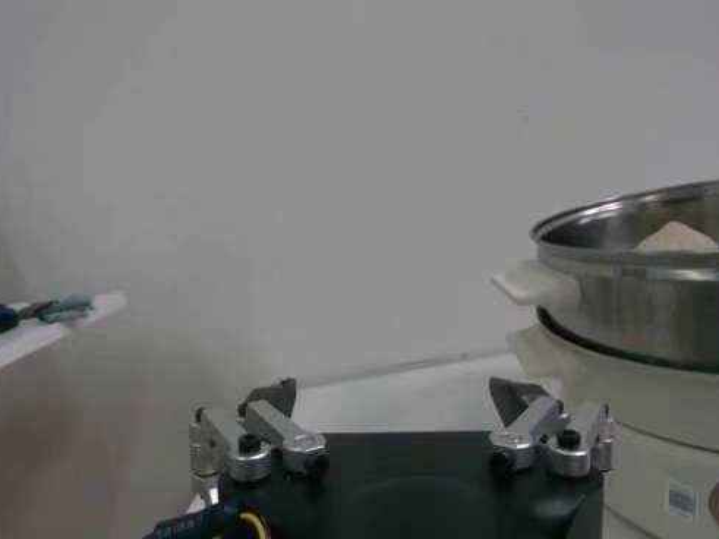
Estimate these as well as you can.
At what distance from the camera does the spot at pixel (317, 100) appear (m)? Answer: 0.655m
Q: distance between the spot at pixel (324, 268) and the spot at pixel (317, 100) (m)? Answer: 0.233m
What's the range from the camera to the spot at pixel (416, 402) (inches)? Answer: 24.2in
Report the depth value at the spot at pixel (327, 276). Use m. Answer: 0.707m
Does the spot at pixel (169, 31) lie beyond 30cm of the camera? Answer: yes
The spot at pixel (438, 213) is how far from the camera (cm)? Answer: 67.7cm
